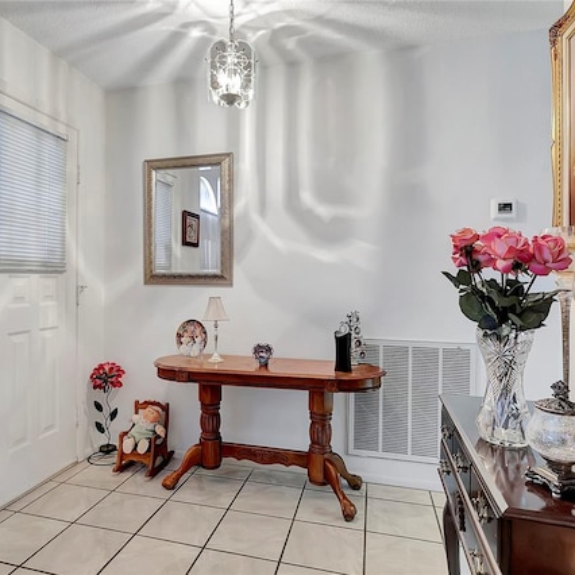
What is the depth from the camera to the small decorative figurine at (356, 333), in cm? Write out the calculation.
Opposite edges: (348, 312), (358, 364)
Actual size parallel to the image plane ≈ 29.8 cm
Size in pixels = √((358 − 348)² + (364 − 312)²) = 53 px
Focal length ≈ 450 px
Depth = focal length × actual size / size in pixels = 450 × 29.8 / 53 = 253.0 cm
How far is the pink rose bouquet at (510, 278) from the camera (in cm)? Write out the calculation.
Opposite edges: (441, 272), (562, 271)
Actual size parallel to the image plane ≈ 31.1 cm
Size in pixels = √((562 − 441)² + (272 − 271)²) = 121 px
Depth = focal length × actual size / size in pixels = 450 × 31.1 / 121 = 115.7 cm
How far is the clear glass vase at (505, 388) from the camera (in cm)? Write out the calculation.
Opposite edges: (505, 329), (498, 445)
Actual size parallel to the image plane ≈ 30.8 cm
Size in pixels = √((505 − 498)² + (445 − 329)²) = 116 px
Depth = focal length × actual size / size in pixels = 450 × 30.8 / 116 = 119.5 cm
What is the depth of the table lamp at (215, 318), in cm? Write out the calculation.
Opposite edges: (213, 296), (221, 362)
Actual size parallel to the image plane ≈ 39.3 cm
Size in pixels = √((221 − 213)² + (362 − 296)²) = 66 px
Depth = focal length × actual size / size in pixels = 450 × 39.3 / 66 = 268.0 cm
